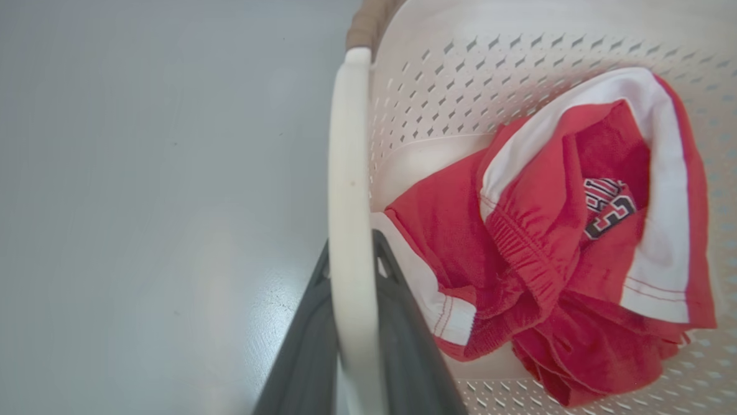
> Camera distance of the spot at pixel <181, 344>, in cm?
approx. 23.9 cm
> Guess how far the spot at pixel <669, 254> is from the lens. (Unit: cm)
approx. 15.3 cm
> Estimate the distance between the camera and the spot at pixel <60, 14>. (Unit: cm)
approx. 24.0 cm
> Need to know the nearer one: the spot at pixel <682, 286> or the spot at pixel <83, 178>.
the spot at pixel <682, 286>
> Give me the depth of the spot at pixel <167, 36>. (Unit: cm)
approx. 25.0 cm
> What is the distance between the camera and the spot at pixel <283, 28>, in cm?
approx. 26.0 cm
